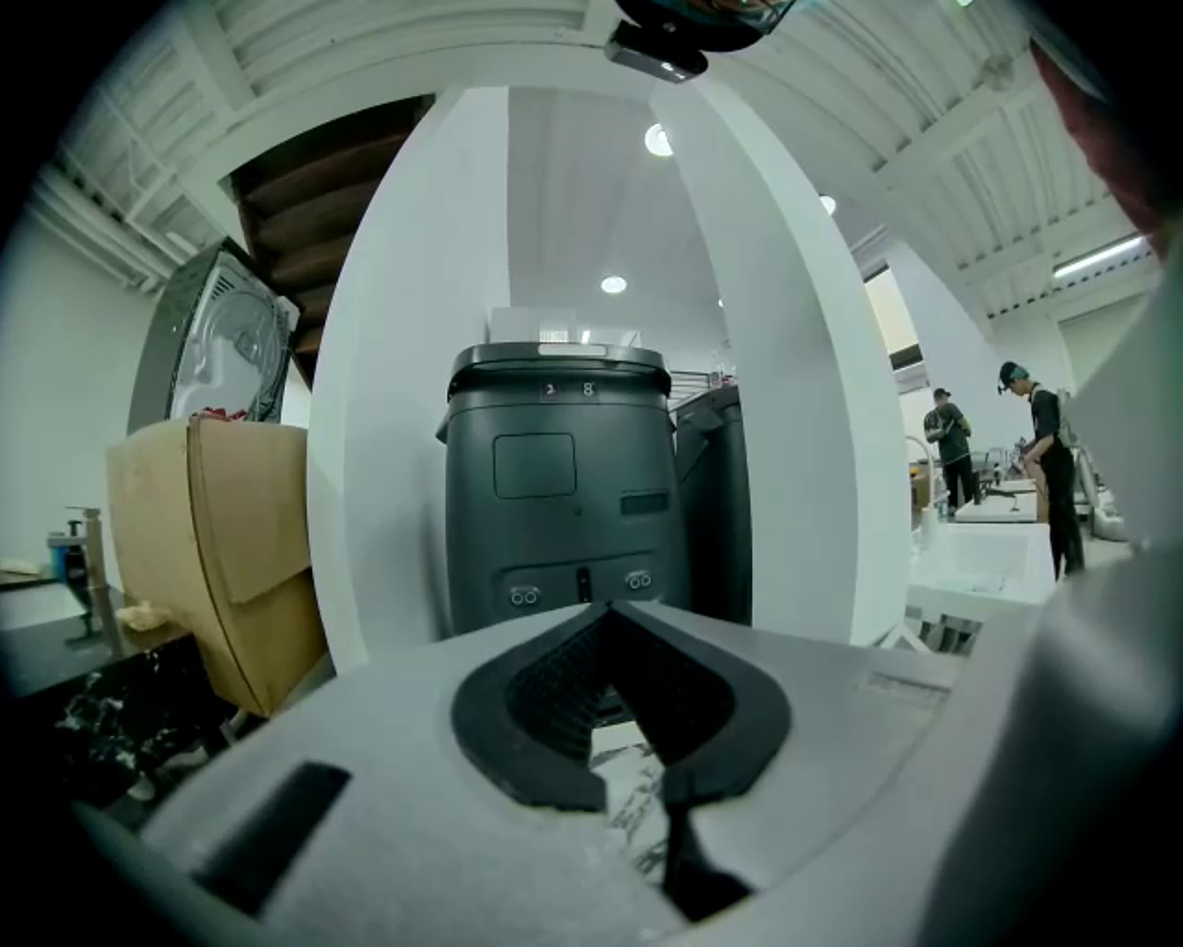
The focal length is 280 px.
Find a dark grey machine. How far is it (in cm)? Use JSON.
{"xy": [555, 489], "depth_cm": 52.9}
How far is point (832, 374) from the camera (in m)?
0.33
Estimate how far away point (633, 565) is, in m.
0.55
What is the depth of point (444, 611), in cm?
74.2
